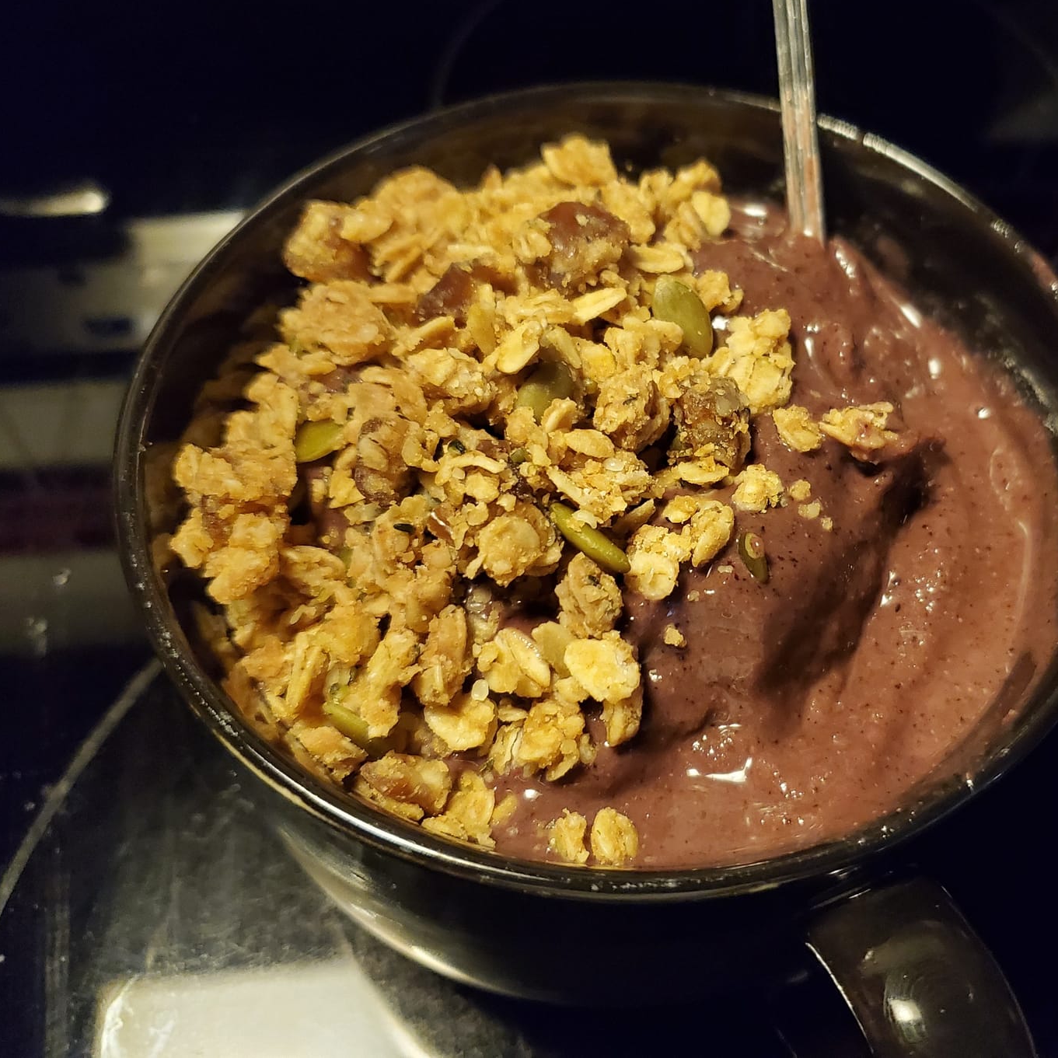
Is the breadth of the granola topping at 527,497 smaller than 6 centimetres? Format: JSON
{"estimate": false}
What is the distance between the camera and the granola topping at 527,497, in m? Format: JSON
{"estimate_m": 0.172}
